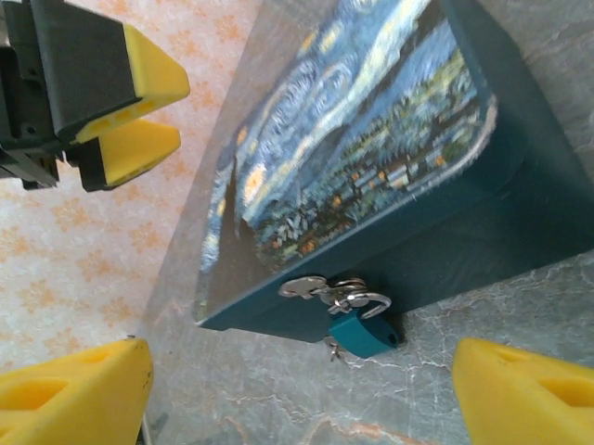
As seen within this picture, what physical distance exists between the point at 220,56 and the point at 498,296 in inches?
27.25

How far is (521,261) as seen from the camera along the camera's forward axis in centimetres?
12.6

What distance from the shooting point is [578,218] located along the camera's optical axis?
108mm

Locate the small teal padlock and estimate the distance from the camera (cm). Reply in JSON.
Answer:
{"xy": [362, 332], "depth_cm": 16.1}

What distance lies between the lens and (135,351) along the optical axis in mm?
87

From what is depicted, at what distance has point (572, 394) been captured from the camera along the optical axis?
0.072 meters

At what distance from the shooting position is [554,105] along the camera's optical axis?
0.145m

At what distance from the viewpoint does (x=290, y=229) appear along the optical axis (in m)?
0.137

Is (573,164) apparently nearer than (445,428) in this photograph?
Yes

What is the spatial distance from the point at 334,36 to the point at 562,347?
0.149 metres

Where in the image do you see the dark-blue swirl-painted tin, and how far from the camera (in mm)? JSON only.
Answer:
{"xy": [371, 121], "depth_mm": 116}

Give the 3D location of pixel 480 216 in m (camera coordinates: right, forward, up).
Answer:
(0.050, 0.101, 0.001)

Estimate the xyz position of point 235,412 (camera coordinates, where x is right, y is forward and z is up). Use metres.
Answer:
(-0.049, 0.269, -0.144)

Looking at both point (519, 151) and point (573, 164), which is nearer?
point (519, 151)

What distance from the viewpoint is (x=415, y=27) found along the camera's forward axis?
11.3 cm

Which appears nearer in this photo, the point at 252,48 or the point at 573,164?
the point at 573,164

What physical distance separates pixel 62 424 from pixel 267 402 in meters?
0.199

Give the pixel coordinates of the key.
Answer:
(333, 349)

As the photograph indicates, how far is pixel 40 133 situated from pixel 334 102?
0.123m

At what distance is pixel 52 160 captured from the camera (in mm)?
201
